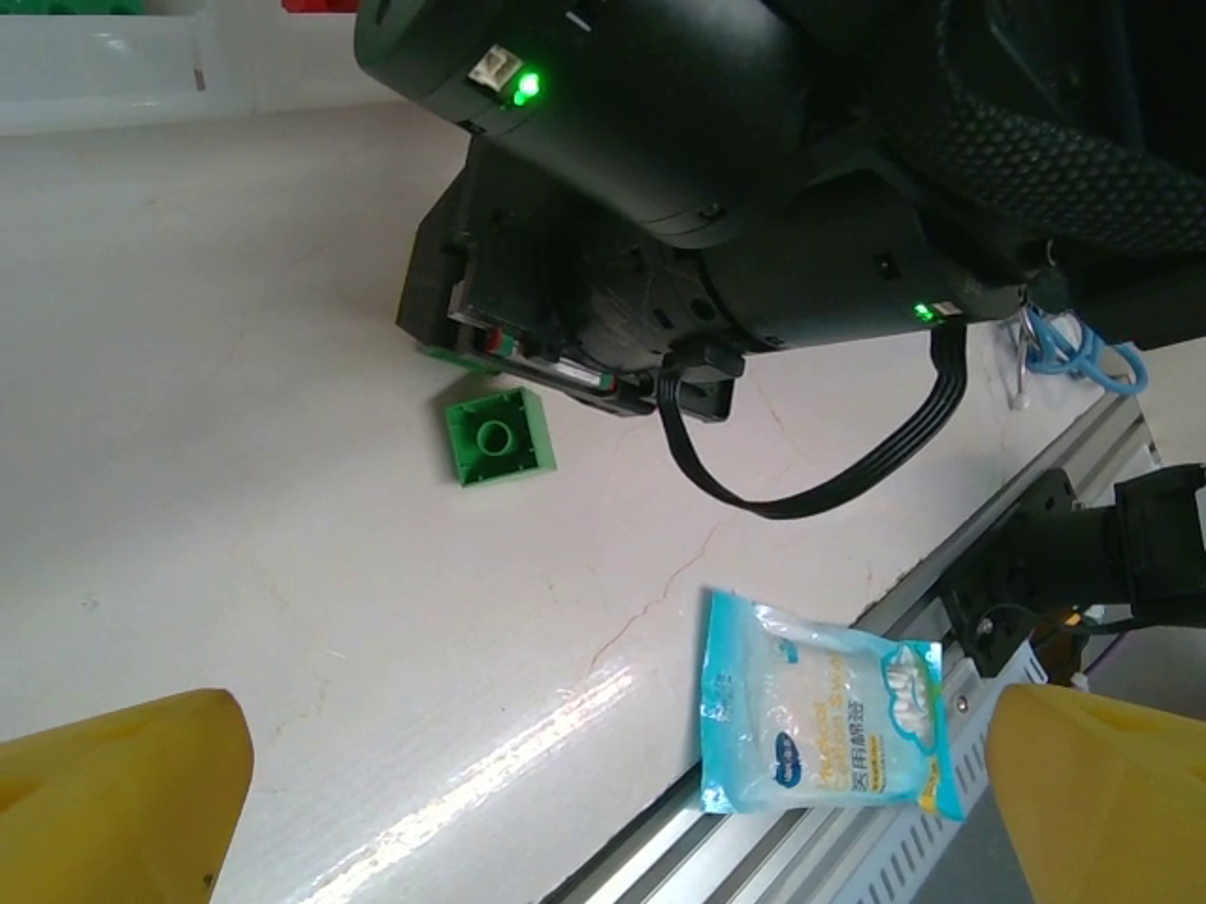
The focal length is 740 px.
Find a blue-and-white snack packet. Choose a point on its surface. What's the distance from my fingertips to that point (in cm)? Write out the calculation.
Where the fingertips would meet: at (616, 726), depth ≈ 9.4 cm
Blue-and-white snack packet: at (813, 707), depth ≈ 35.4 cm
Forward = object depth - fingertip depth = 35.4 - 9.4 = 26.0 cm
Right of the fingertips ≈ 9.9 cm
Down from the fingertips ≈ 8.8 cm
Straight-line distance = √(forward² + right² + down²) = √(26.0² + 9.9² + 8.8²) = 29.2 cm
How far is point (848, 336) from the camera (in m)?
0.148
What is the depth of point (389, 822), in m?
0.247
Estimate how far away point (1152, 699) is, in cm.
58.2
